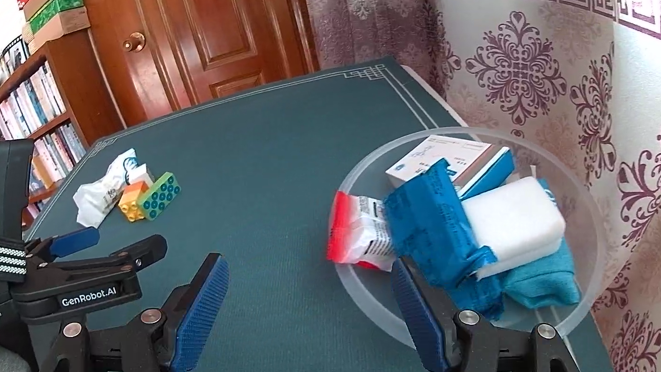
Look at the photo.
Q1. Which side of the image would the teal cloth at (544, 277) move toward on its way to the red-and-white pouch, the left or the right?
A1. left

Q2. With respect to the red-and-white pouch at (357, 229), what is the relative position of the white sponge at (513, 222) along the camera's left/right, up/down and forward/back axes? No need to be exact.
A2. 8 centimetres right, 1 centimetre up, 5 centimetres back

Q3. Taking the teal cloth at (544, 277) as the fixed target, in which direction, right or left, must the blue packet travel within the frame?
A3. right

